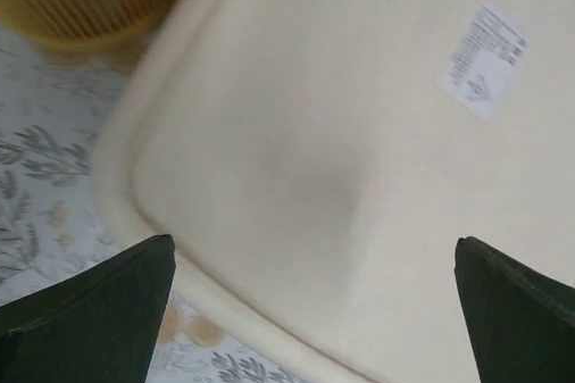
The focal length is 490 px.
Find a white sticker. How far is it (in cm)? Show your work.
Position in the image: (482, 65)
Opposite edges: (461, 103), (508, 18)
Size in pixels = √((508 − 461)² + (103 − 18)²) = 97 px
Physical size ≈ 4.6 cm
Depth = focal length × physical size / size in pixels = 490 × 4.6 / 97 = 23.2 cm
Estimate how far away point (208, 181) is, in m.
0.194
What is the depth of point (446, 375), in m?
0.227
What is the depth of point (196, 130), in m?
0.191
